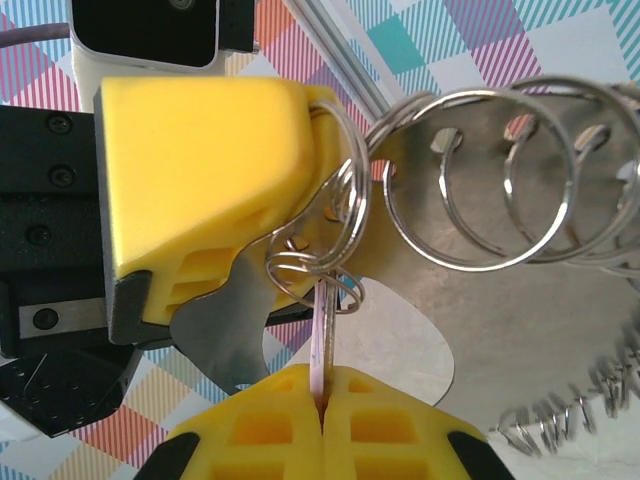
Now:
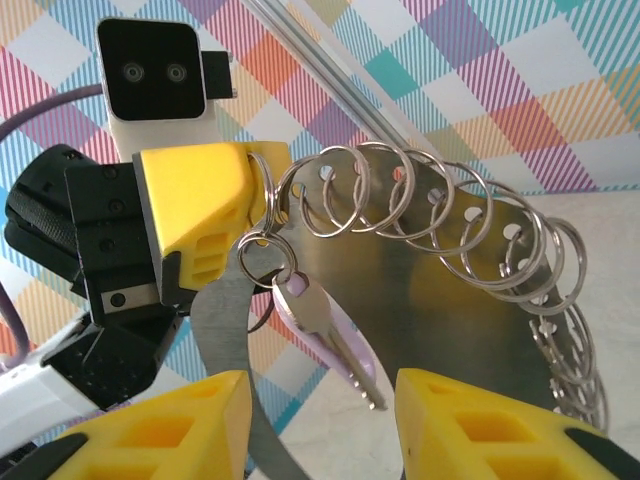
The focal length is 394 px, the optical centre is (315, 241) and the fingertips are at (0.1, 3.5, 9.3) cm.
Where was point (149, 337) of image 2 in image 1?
[110, 359]
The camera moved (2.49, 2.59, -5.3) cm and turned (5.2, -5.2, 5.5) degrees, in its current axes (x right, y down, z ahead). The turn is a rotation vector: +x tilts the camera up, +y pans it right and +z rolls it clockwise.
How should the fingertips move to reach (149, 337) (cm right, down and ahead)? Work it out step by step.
Match in image 1: (110, 359)
Lens distortion: small
With the camera's turn undone = (110, 359) rotated by (-5.2, 5.2, -5.5) degrees = (161, 411)
Parallax in y = 411 - 337 = 74 px
Pixels from centre = 411 - 241 = 170 px
Depth = (focal length * move down - pixels from centre * move ahead) / parallax = (394 * 2.59 - 170 * (-5.3)) / 74 = (1020.46 - (-901)) / 74 = 1921.46 / 74 = 26.0 cm
Right of the camera = (x - centre x) * depth / focal length = (149 - 315) * 26.0 / 394 = -11.0 cm
Down from the camera = (y - centre y) * depth / focal length = (337 - 241) * 26.0 / 394 = 6.3 cm
Offset = (right, down, depth) - fingertips = (-11.0, 6.3, 26.0) - (0.1, 3.5, 9.3) = (-11.1, 2.8, 16.7) cm
If I closed now, would that point be between the fingertips? no
